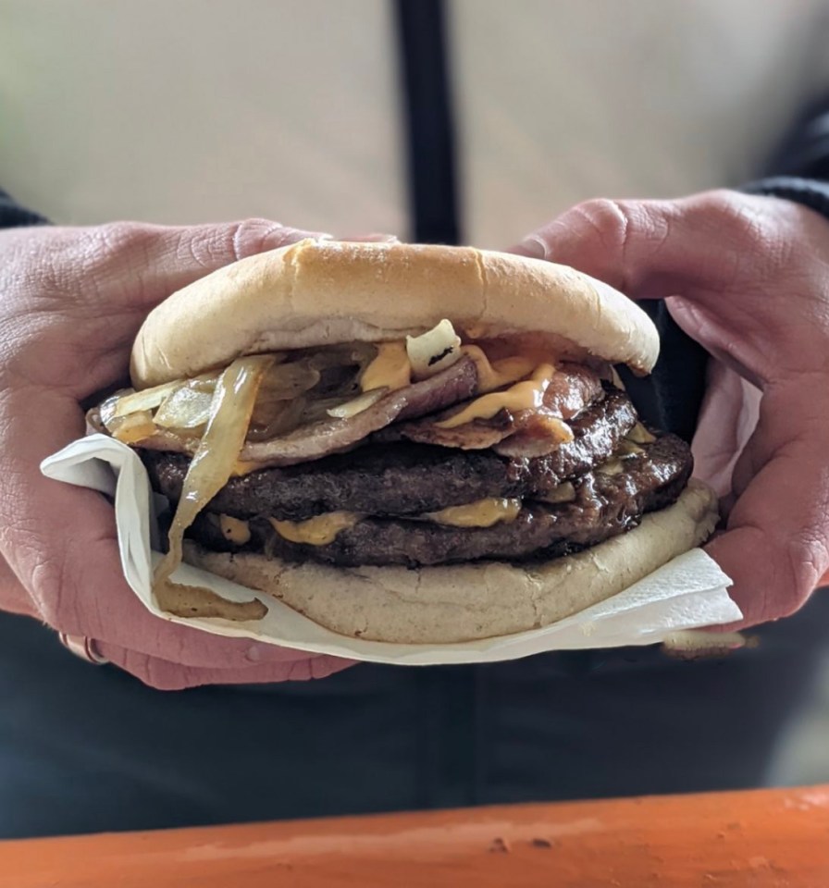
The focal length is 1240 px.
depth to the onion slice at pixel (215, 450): 10.5 inches
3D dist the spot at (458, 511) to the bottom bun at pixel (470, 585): 0.6 inches
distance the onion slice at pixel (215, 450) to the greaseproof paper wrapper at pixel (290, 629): 1.7 inches
